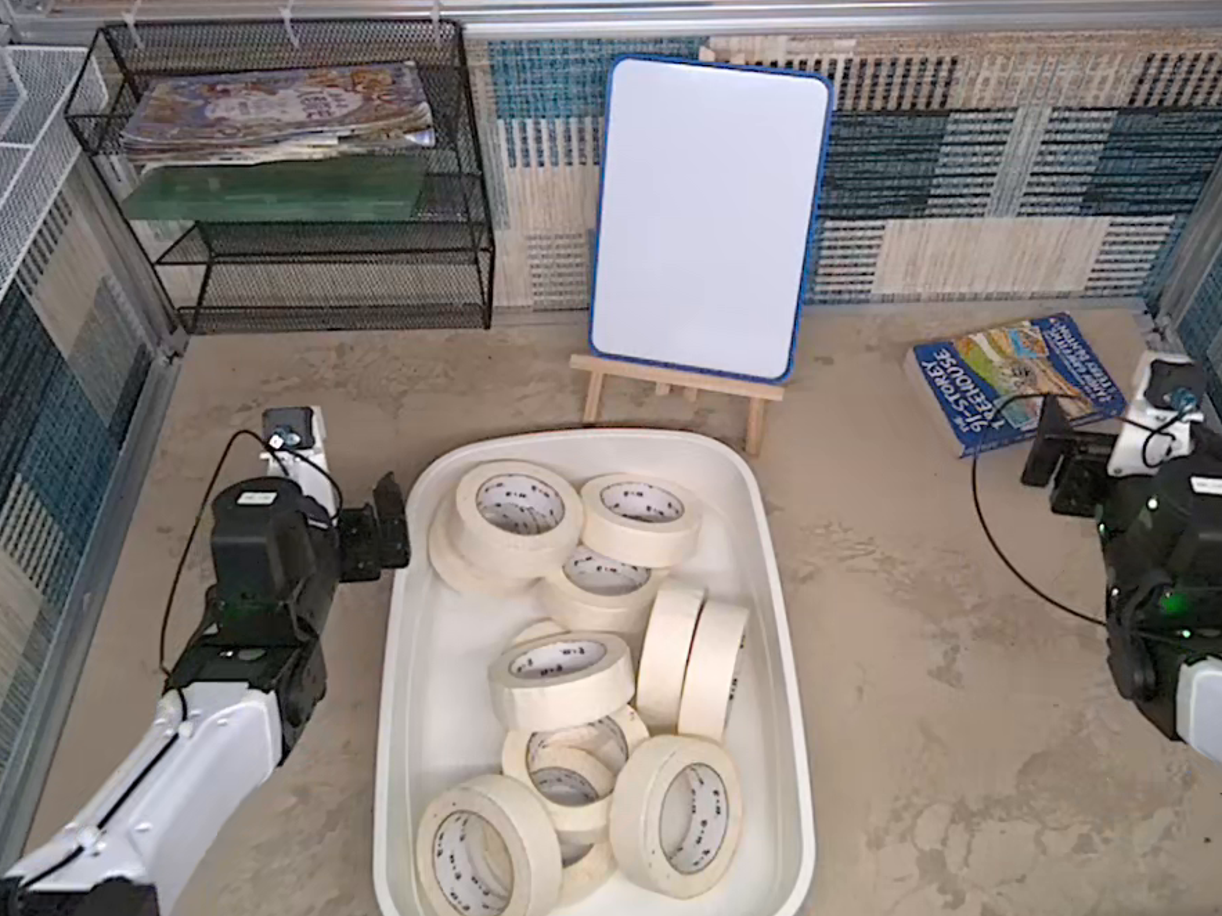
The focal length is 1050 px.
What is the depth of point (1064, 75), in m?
1.055
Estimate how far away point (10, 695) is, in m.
0.957
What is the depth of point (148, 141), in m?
0.784
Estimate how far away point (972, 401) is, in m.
1.122
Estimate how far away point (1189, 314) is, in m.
1.247
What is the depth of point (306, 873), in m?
0.845
